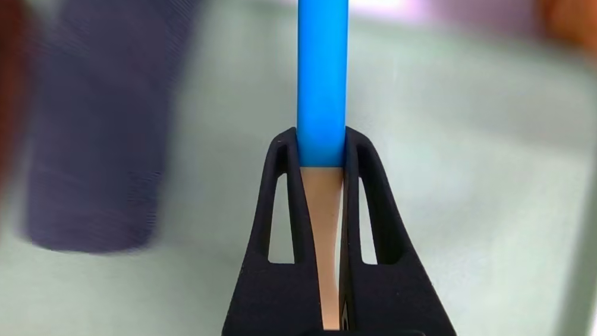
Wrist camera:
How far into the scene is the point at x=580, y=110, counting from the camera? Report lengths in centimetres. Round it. ~20 cm.
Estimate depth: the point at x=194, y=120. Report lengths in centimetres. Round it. ~19 cm.
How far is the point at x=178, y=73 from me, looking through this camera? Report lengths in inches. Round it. ~8 in.
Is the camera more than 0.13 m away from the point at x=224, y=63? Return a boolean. True
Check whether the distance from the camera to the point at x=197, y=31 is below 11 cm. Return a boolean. False
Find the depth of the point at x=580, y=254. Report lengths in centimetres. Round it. ~20 cm.
